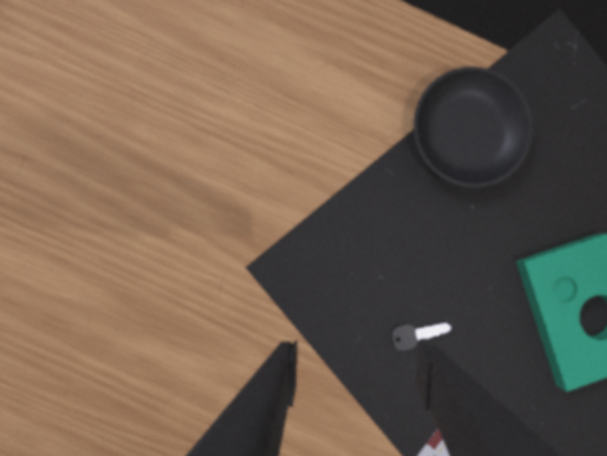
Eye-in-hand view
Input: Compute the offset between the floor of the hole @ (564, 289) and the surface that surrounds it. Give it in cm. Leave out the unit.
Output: 0.4
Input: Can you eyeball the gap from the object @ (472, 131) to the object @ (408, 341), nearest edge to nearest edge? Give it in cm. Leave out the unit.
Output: 10.9
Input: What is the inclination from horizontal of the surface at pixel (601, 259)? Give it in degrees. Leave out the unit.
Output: 0
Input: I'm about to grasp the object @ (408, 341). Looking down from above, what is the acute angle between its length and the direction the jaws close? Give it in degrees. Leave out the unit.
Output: 12
